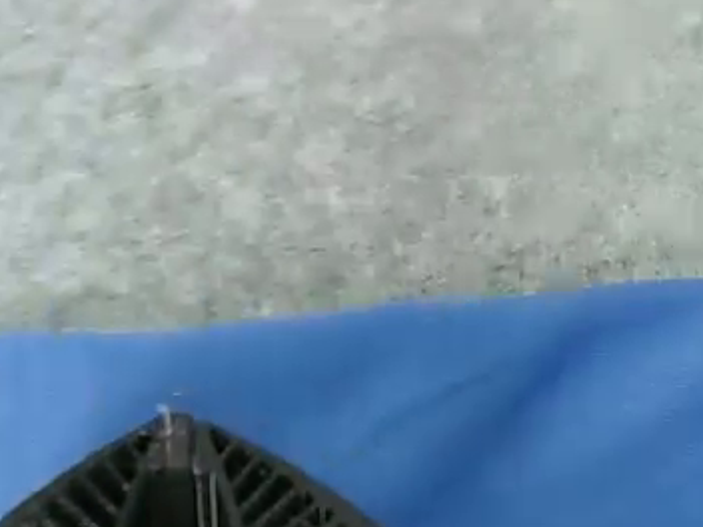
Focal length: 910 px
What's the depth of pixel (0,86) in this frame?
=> 0.176 m
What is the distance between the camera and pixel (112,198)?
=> 0.177 m
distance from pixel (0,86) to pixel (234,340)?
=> 0.070 m
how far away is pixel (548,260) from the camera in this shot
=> 0.205 m
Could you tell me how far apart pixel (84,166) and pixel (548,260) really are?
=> 0.101 m
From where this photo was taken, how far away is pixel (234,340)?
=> 0.164 m
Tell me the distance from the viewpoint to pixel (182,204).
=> 0.182 m
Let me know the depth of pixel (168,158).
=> 0.183 m
